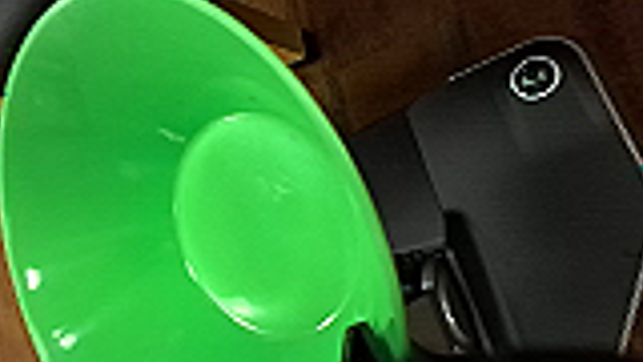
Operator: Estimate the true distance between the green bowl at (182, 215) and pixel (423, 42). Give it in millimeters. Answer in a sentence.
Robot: As the crow flies, the green bowl at (182, 215) to pixel (423, 42) is 776 mm.
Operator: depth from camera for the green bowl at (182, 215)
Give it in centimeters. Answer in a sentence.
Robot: In this image, the depth of the green bowl at (182, 215) is roughly 19.1 cm.
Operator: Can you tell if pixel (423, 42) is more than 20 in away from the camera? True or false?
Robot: true
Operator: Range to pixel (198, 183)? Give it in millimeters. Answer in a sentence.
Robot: The distance from the camera to pixel (198, 183) is 182 mm.
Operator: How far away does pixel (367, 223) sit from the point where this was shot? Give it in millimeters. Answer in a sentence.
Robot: Pixel (367, 223) sits 95 mm from the camera.
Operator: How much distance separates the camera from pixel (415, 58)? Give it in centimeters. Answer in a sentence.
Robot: In camera coordinates, pixel (415, 58) has a depth of 83.6 cm.
